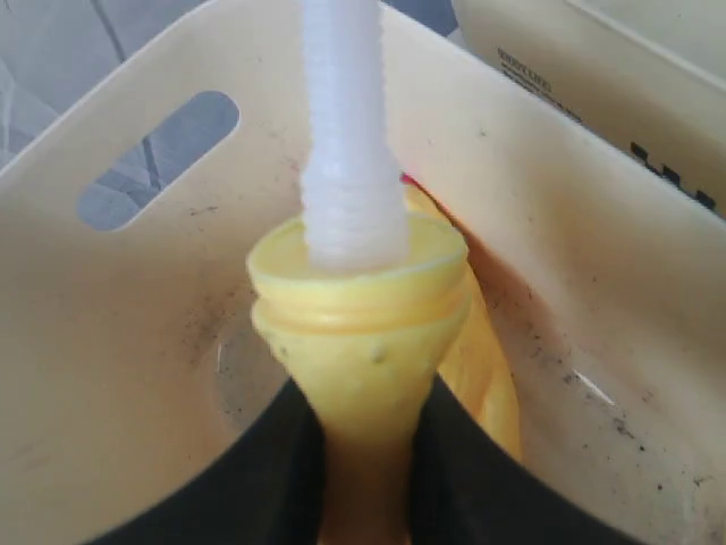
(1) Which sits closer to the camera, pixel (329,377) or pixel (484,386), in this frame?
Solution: Pixel (329,377).
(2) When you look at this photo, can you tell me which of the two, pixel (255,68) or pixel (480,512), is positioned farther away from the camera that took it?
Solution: Pixel (255,68).
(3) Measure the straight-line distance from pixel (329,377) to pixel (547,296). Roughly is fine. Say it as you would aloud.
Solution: Fifteen centimetres.
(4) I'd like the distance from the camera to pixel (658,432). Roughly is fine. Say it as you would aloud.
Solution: Twenty-two centimetres.
